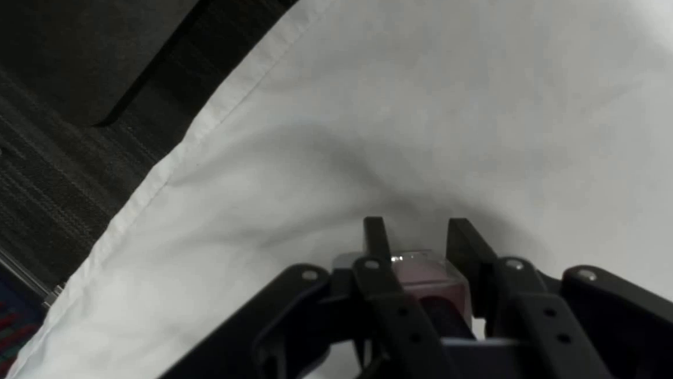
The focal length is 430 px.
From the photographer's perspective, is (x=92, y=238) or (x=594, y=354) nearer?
(x=594, y=354)

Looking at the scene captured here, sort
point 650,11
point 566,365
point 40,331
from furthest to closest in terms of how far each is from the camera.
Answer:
1. point 40,331
2. point 650,11
3. point 566,365

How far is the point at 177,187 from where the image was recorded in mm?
182

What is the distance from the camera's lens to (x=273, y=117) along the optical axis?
177 mm

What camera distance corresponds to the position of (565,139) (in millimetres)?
177

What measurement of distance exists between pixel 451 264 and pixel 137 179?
106.6 cm

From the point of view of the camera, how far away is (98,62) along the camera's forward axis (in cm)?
28.9

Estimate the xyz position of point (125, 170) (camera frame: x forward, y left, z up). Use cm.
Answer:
(107.3, 52.9, 4.8)

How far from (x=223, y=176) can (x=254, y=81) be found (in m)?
0.042

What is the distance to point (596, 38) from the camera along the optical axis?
0.173 m

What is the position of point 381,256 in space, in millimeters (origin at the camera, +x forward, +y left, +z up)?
(134, -14, -21)

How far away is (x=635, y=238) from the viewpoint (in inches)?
7.08

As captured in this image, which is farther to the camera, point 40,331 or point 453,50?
point 40,331

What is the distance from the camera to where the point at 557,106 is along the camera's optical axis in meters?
0.176

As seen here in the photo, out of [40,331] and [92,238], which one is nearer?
[40,331]

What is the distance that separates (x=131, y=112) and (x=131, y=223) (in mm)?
989

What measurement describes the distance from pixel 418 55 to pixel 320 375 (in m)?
0.143

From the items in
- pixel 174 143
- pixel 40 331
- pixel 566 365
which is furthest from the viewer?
pixel 174 143

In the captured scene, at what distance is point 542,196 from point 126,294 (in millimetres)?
184

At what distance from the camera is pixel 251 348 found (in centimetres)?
9.1

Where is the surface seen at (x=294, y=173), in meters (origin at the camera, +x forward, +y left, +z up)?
(0.180, 0.018, 0.007)

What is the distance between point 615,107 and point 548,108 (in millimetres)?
28

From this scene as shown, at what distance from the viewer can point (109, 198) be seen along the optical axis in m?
1.082
